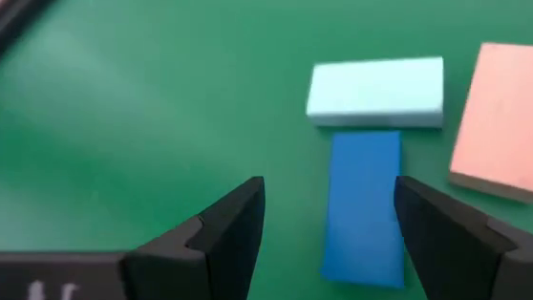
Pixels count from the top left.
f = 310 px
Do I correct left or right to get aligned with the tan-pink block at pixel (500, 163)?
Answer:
right
